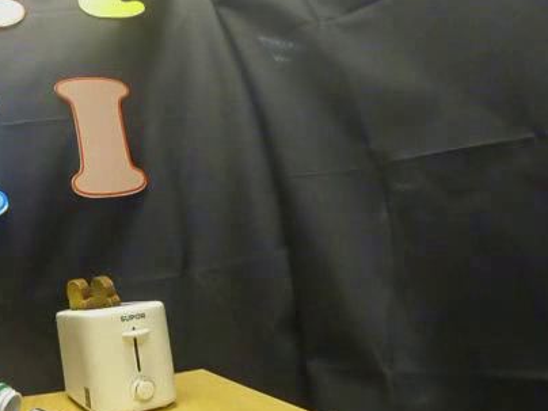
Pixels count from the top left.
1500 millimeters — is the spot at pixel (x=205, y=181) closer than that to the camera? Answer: Yep
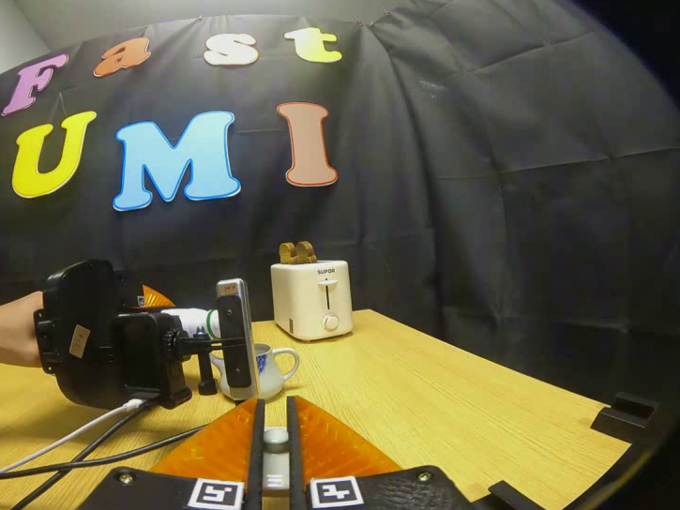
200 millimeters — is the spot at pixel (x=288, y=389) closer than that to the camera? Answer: Nope
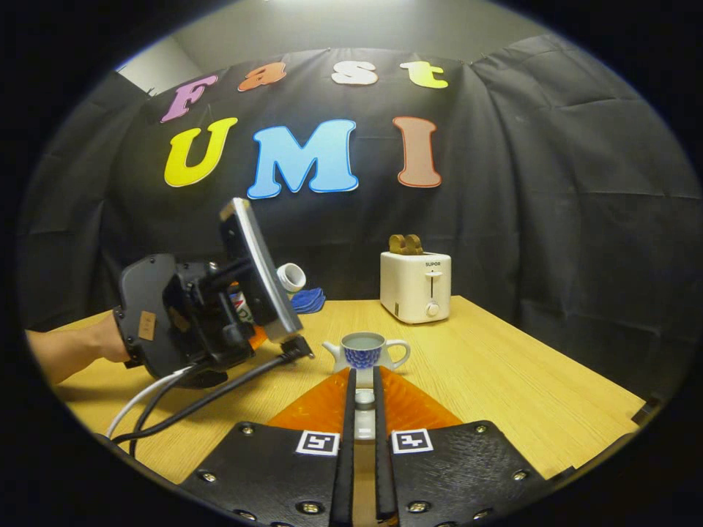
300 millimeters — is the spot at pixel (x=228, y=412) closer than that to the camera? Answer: Yep
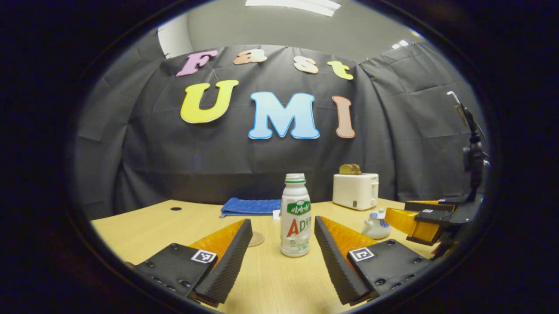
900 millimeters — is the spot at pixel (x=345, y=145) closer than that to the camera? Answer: Yep
